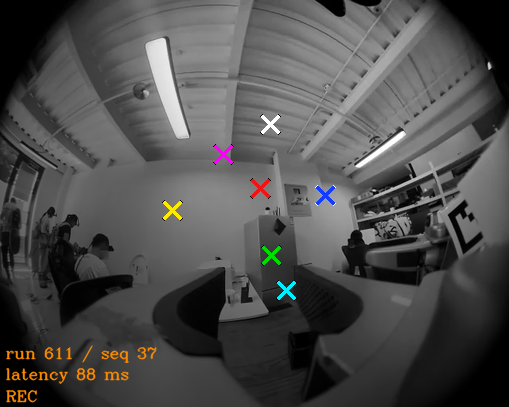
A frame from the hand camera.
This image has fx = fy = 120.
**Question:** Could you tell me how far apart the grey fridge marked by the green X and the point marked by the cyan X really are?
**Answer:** 0.46 m

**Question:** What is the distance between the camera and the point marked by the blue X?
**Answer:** 2.36 m

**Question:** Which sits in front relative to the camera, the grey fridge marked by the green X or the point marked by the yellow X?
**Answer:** the grey fridge marked by the green X

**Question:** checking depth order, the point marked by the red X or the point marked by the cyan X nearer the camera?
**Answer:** the point marked by the cyan X

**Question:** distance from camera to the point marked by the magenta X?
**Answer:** 2.10 m

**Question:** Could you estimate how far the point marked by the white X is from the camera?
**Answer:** 1.59 m

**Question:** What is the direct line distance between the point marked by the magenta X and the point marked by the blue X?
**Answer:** 2.23 m

